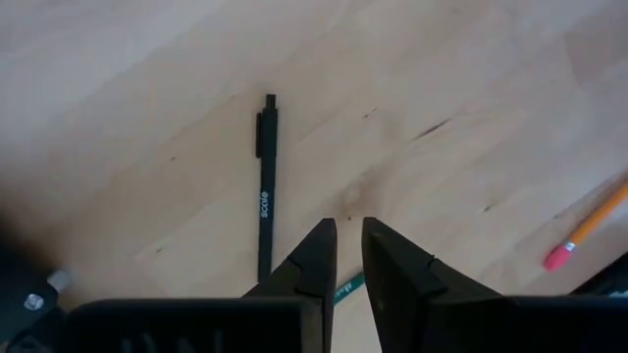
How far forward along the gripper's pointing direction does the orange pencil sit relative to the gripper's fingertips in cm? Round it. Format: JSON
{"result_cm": 15}

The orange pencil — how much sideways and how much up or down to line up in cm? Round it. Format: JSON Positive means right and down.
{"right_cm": 21, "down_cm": 11}

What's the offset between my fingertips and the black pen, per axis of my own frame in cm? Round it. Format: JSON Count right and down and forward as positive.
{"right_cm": -4, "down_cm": -2, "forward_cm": 11}

